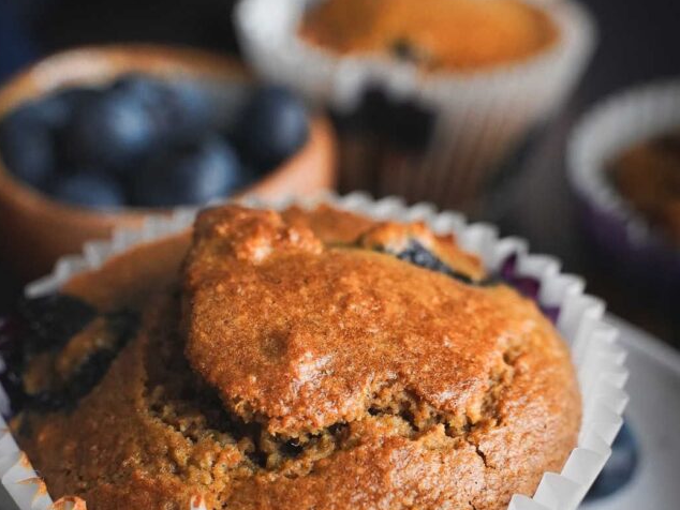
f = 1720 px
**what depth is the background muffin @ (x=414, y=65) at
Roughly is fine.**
Maybe 30 centimeters.

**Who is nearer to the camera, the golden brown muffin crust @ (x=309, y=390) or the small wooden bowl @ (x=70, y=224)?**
That would be the golden brown muffin crust.

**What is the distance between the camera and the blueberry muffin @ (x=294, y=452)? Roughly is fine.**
I'd estimate 20 centimeters.

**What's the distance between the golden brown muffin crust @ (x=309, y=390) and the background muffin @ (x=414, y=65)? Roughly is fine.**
Close to 12 centimeters.

